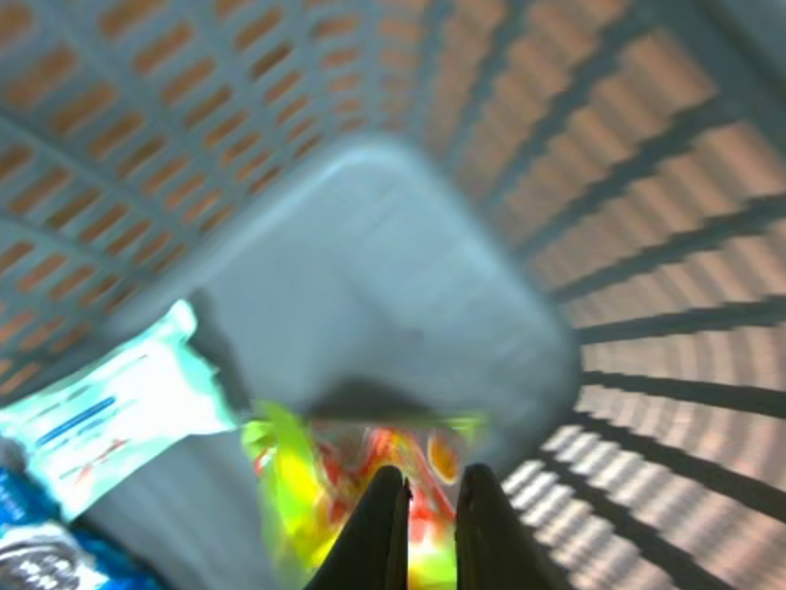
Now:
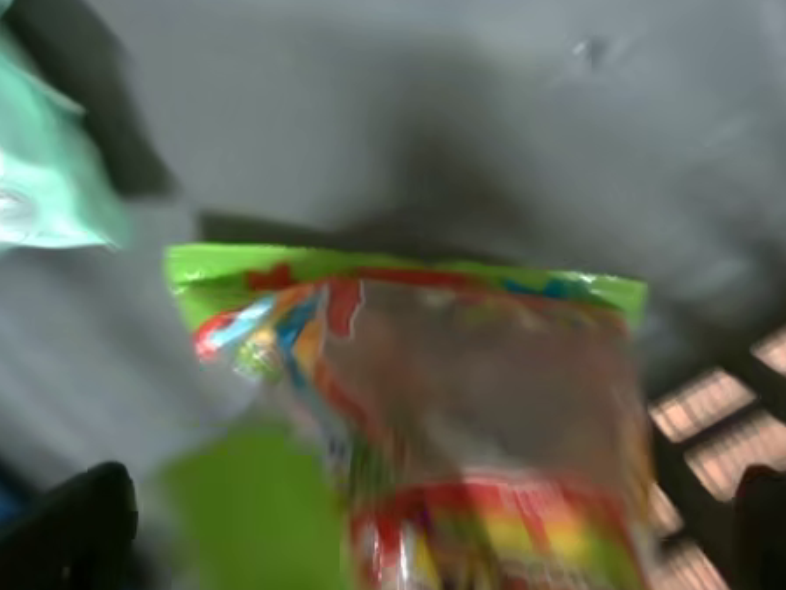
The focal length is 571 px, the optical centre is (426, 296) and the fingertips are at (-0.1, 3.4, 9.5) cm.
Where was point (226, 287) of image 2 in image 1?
[265, 441]
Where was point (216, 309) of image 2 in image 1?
[261, 449]
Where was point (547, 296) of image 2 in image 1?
[432, 424]
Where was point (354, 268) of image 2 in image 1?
[334, 420]
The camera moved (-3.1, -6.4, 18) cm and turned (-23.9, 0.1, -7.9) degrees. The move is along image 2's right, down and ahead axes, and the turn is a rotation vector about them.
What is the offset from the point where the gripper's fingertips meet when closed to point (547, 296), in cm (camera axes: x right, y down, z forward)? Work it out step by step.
Match in image 1: (432, 424)
Lens distortion: small
Without the rotation = (432, 424) rotated by (23.9, -0.1, 7.9) degrees = (430, 183)
Disparity in x = 430 − 547 = -117 px
Pixels from centre = 430 − 426 = 4 px
Depth = (focal length × move right − pixels from centre × move ahead) ÷ disparity = (571 × (-3.1) − 4 × 18) ÷ (-117) = (-1770.1 − 72) ÷ (-117) = -1842.1 ÷ (-117) = 15.7 cm
Right of the camera = (x − centre x) × depth ÷ focal length = (547 − 426) × 15.7 ÷ 571 = 3.3 cm
Down from the camera = (y − centre y) × depth ÷ focal length = (296 − 296) × 15.7 ÷ 571 = 0.0 cm
From the fingertips = (right, down, depth) − fingertips = (3.3, 0.0, 15.7) − (-0.1, 3.4, 9.5) = (3.4, -3.4, 6.2) cm
If I closed now, would that point be between the fingertips? no
